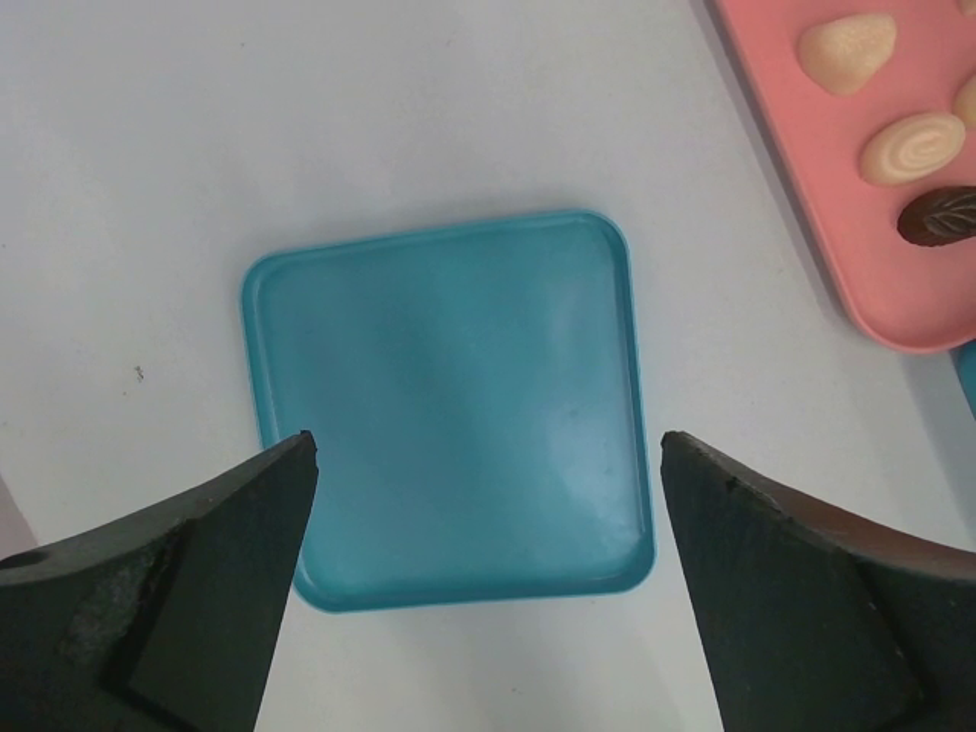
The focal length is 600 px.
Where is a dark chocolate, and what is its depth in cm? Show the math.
Location: (940, 217)
Opposite edges: (937, 189), (937, 246)
Size in the image = 246 - 189 = 57 px
True size ≈ 2.4 cm
Depth = focal length × true size / size in the image = 600 × 2.4 / 57 = 25.3 cm
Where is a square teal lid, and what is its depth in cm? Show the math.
Location: (455, 365)
Opposite edges: (261, 434), (639, 396)
Size in the image = √((639 - 261)² + (434 - 396)²) = 380 px
True size ≈ 19.3 cm
Depth = focal length × true size / size in the image = 600 × 19.3 / 380 = 30.5 cm
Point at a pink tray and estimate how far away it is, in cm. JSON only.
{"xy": [909, 296], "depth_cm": 26.8}
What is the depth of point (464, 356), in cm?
29.3
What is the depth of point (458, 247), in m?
0.284
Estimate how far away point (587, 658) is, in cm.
31.8
